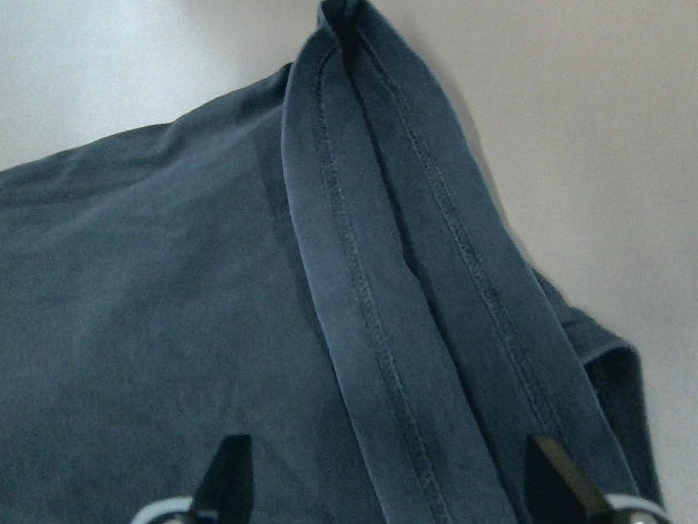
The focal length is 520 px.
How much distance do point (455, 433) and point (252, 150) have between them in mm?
165

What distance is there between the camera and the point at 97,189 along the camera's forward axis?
0.271m

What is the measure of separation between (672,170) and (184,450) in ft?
0.788

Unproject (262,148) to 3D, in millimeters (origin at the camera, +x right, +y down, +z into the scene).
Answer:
(-44, -57, 262)

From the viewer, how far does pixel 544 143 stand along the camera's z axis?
24.5 centimetres

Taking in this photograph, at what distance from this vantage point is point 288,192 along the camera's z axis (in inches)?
9.15

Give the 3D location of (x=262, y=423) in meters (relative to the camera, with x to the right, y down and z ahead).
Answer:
(-0.034, 0.063, 0.204)

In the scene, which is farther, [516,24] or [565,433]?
[516,24]

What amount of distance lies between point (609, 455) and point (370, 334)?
0.301ft

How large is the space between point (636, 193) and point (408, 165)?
100 mm

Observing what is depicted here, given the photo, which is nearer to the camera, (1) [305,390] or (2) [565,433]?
(2) [565,433]

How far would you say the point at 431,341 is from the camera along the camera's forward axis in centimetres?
20.1

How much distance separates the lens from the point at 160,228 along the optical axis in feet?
0.825

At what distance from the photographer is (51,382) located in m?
0.225

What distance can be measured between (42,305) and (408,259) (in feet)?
0.580

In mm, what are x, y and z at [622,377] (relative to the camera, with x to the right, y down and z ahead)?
(102, 43, 195)

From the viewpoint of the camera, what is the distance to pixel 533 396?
0.186m

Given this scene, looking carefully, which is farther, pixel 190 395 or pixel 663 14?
pixel 663 14

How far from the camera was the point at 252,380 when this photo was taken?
21.2cm

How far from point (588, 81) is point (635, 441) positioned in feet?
0.557

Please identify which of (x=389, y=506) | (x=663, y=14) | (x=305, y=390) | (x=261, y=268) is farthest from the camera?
(x=663, y=14)

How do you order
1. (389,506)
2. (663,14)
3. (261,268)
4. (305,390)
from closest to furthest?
(389,506) < (305,390) < (261,268) < (663,14)

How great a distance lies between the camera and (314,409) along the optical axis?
0.668 ft
